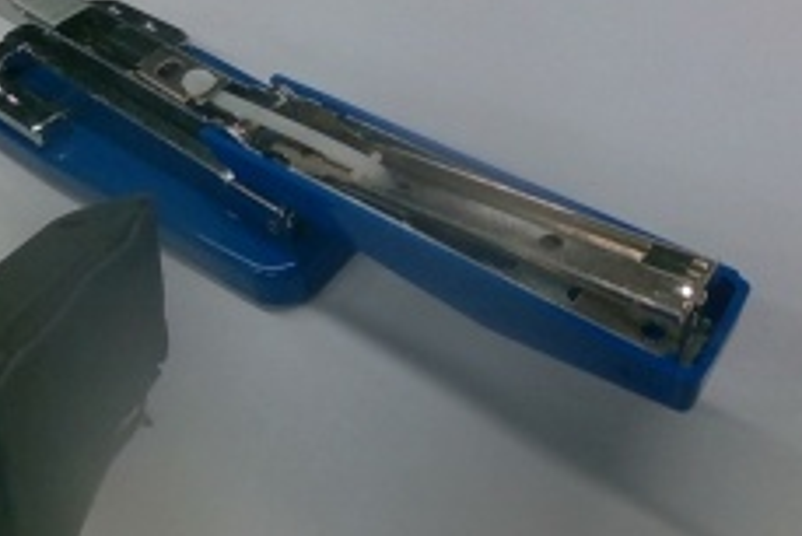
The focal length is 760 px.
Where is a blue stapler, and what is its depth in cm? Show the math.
Position in the image: (292, 183)
Opposite edges: (287, 303), (370, 117)
Size in the image = √((370 - 287)² + (303 - 117)²) = 204 px
True size ≈ 4.5 cm
Depth = focal length · true size / size in the image = 760 · 4.5 / 204 = 16.8 cm
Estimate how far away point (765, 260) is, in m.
0.173
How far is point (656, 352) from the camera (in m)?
0.120
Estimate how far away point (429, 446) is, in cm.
14.7
